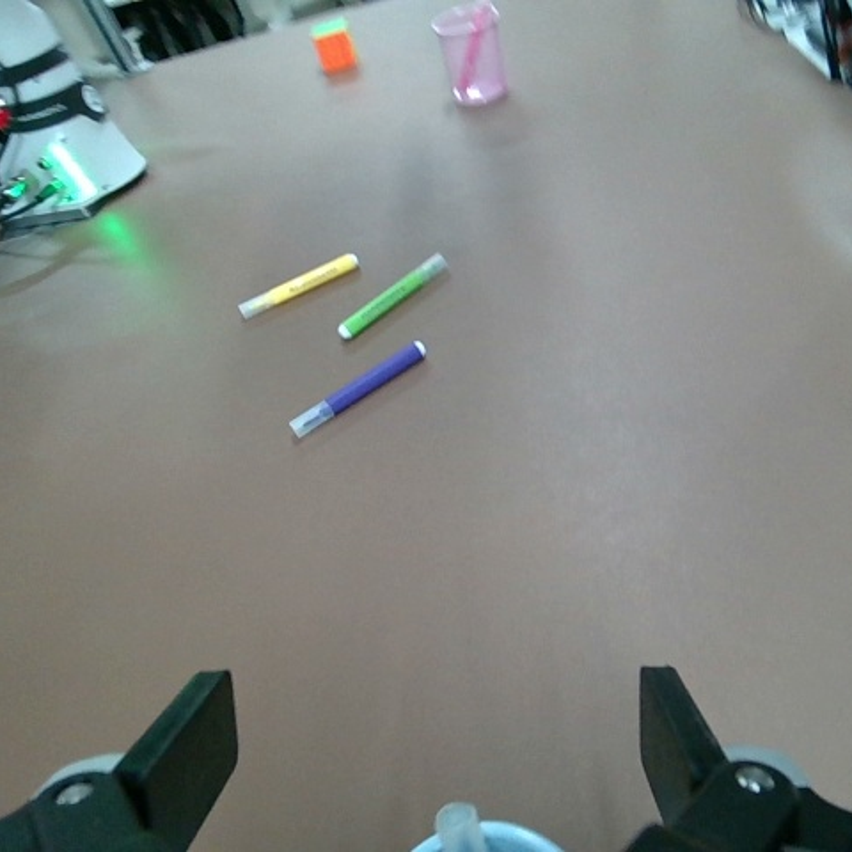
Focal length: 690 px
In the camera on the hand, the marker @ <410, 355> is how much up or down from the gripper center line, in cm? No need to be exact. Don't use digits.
Up seven centimetres

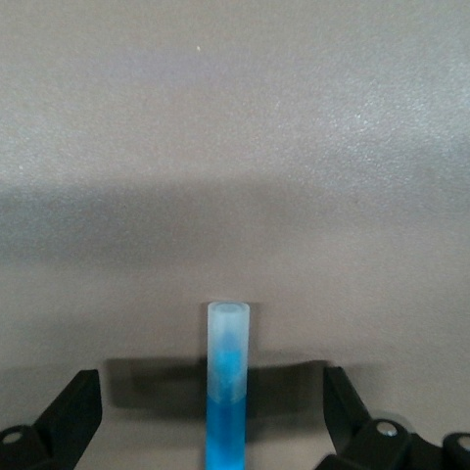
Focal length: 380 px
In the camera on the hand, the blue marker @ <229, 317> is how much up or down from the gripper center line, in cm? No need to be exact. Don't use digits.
Up three centimetres

